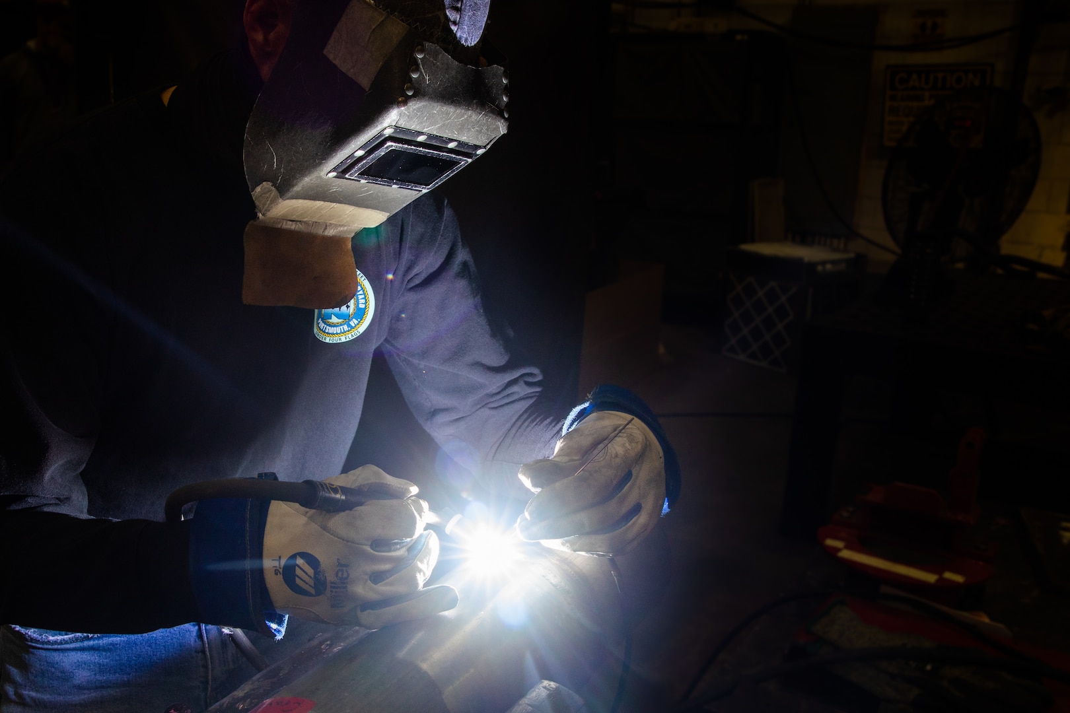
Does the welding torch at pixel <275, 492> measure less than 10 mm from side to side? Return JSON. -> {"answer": false}
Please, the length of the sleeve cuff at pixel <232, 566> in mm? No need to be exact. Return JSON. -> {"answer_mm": 140}
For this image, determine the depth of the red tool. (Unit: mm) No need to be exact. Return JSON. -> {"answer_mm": 1935}
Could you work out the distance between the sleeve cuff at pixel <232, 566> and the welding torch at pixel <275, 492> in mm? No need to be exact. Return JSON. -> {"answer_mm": 96}
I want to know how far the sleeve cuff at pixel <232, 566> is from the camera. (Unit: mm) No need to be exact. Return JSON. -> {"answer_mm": 1106}
